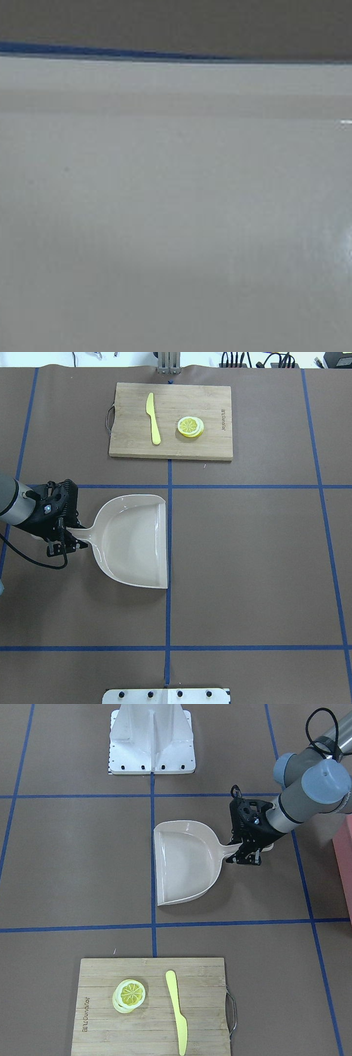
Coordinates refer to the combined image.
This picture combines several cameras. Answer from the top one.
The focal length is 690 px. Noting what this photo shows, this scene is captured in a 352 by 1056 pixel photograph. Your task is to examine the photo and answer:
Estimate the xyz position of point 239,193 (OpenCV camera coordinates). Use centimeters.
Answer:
(2.2, 0.6, 24.1)

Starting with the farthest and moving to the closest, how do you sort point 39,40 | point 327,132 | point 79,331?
point 39,40, point 327,132, point 79,331

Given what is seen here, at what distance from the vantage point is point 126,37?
0.926ft

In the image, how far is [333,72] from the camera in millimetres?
256

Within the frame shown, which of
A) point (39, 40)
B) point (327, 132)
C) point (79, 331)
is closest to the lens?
point (79, 331)

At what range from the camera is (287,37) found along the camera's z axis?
0.940ft

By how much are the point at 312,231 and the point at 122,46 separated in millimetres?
107

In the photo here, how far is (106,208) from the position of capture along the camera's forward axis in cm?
23.7

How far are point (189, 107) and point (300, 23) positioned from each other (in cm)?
7.1

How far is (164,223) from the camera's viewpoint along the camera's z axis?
0.771ft

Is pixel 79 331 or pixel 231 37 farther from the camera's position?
pixel 231 37

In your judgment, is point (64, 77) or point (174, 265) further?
point (64, 77)

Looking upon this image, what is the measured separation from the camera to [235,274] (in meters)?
0.23

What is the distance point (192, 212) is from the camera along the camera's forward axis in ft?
0.78

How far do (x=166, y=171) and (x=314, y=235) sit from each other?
5.5 cm

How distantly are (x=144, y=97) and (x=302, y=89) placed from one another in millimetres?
57

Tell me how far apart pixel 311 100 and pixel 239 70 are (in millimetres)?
28

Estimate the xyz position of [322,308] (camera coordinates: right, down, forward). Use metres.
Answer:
(0.048, 0.043, 0.224)

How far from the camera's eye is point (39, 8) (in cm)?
28.7

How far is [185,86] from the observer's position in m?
0.25

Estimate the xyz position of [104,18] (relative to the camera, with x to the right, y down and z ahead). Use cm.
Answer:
(-2.9, -6.3, 28.7)

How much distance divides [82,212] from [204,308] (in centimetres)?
5.3

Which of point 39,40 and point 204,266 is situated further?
point 39,40
